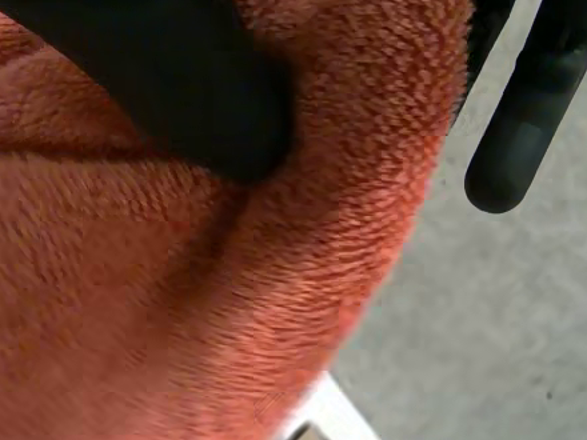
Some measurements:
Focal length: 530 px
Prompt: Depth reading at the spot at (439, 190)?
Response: 0.611 metres from the camera.

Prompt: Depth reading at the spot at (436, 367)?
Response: 0.651 metres from the camera.

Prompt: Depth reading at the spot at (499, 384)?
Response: 0.636 metres from the camera.

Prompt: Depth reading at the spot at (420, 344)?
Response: 0.651 metres from the camera.

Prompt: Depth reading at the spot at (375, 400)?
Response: 0.680 metres from the camera.

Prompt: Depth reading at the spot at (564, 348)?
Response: 0.608 metres from the camera.

